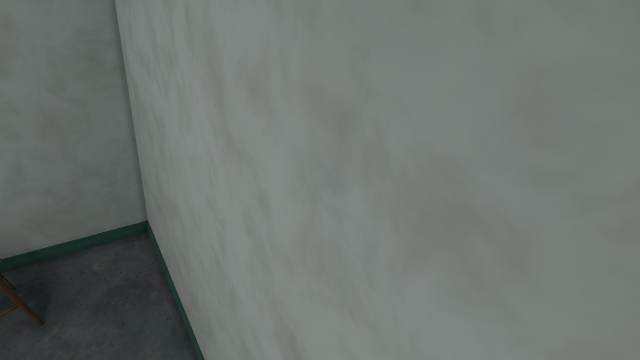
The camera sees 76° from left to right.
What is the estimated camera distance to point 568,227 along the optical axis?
0.322m

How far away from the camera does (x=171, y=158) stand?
156.4 centimetres

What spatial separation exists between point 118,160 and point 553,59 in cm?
237.7

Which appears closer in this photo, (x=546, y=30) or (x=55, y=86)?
(x=546, y=30)

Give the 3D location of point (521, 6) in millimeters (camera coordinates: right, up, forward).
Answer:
(154, 133, 313)

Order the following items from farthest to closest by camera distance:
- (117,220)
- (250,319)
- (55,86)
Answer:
(117,220) > (55,86) > (250,319)

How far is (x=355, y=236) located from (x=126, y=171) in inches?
83.68

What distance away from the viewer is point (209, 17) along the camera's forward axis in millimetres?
878

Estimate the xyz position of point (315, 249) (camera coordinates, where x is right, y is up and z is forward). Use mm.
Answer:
(-8, -120, 706)

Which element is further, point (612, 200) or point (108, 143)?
point (108, 143)

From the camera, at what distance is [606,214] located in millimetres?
296

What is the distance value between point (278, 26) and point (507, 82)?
40.3 centimetres

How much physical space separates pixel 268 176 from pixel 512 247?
0.521m

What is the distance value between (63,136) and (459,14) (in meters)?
2.203

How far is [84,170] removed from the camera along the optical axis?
2.220 m

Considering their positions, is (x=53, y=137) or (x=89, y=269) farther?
(x=89, y=269)

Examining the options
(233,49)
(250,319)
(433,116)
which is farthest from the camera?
(250,319)

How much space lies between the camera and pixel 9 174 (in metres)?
2.024

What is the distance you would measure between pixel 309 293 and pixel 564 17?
613mm

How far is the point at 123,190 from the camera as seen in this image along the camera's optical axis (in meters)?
2.425

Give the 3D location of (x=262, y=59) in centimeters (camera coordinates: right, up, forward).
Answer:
(-10.0, 20.9, 70.9)

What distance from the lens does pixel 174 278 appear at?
2.247 metres

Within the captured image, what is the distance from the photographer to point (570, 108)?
30.0 centimetres
